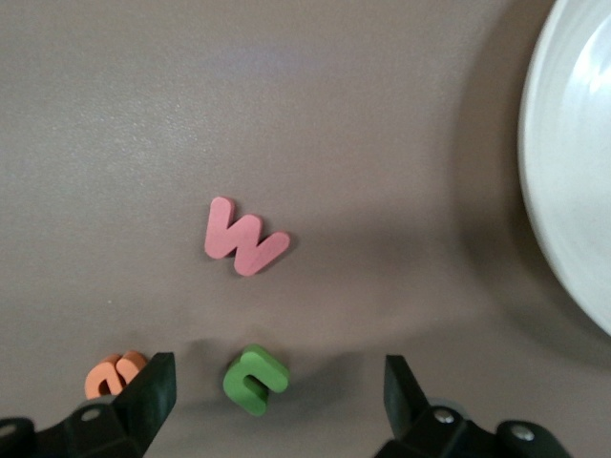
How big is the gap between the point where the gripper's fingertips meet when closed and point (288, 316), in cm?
2.2

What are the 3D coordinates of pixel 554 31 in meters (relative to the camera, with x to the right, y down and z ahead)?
(0.086, -0.070, 0.128)

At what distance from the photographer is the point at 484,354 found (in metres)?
0.167

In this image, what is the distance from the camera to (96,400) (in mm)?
155

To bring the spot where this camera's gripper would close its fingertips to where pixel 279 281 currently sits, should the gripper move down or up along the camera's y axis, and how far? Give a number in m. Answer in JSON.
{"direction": "up", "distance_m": 0.037}

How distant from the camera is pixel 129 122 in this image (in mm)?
153

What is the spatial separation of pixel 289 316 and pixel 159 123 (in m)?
0.099

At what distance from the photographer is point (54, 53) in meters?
0.150

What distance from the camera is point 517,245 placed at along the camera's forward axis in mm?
162

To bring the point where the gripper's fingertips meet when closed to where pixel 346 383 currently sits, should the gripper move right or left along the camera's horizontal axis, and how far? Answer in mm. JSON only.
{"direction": "right", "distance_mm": 28}

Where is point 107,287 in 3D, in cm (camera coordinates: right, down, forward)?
(-8.8, 2.5, 16.0)

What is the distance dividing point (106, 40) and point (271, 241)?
4.20 inches

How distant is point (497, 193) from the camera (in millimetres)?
159

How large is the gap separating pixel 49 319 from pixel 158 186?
0.077m

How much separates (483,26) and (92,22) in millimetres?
161

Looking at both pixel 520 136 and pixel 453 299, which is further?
pixel 453 299

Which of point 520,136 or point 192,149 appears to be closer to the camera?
point 520,136

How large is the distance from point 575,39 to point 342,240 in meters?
0.121

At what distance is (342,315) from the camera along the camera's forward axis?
0.539ft

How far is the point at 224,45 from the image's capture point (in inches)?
5.95

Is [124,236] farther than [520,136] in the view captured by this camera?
Yes

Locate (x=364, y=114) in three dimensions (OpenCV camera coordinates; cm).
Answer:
(2.4, -4.9, 15.6)

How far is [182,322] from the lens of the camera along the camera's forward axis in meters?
0.163

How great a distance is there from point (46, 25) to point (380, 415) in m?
0.220

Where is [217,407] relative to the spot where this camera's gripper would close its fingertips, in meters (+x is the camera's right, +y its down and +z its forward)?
(-0.031, 0.021, 0.004)
